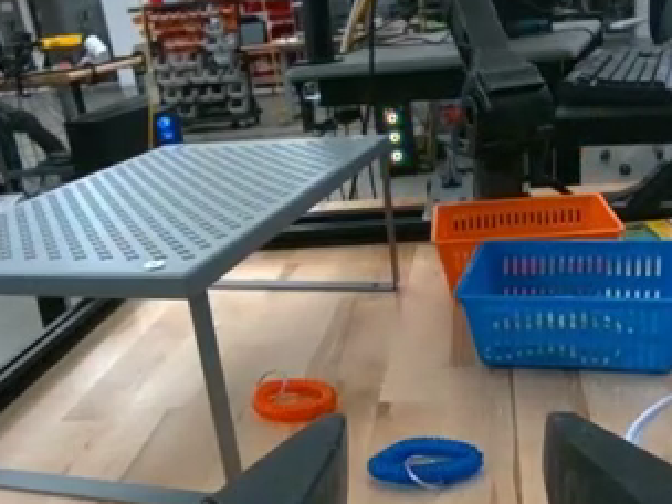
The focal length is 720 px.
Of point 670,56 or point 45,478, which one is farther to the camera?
point 670,56

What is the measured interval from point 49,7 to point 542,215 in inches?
165.39

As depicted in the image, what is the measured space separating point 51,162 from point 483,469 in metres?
4.341

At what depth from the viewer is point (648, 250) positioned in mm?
511

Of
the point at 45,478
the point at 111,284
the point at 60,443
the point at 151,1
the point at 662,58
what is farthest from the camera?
the point at 151,1

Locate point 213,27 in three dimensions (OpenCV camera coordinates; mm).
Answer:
(-673, -1239, 4153)

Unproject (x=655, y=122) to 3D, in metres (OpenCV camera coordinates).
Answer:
(0.450, -0.181, 0.994)

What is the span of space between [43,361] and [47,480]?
6.44 inches

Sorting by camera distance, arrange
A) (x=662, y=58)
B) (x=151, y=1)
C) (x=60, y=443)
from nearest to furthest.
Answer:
(x=60, y=443), (x=662, y=58), (x=151, y=1)

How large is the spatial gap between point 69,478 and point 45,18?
4317 mm

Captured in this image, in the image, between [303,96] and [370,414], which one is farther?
[303,96]

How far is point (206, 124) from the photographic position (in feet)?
14.092

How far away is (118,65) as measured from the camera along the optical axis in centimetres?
415.3

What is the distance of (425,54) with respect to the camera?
1.149 m

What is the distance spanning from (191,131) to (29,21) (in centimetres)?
103.6

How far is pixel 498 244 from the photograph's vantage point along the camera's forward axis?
0.547 meters

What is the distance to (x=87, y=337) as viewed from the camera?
24.29 inches

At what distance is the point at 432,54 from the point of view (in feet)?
3.747

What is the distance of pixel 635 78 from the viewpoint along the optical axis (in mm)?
1040

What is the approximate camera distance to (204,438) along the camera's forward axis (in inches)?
17.61

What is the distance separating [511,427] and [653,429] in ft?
0.261

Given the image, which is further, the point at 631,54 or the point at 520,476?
the point at 631,54

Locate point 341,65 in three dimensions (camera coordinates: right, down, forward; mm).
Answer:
(11, -299, 1186)
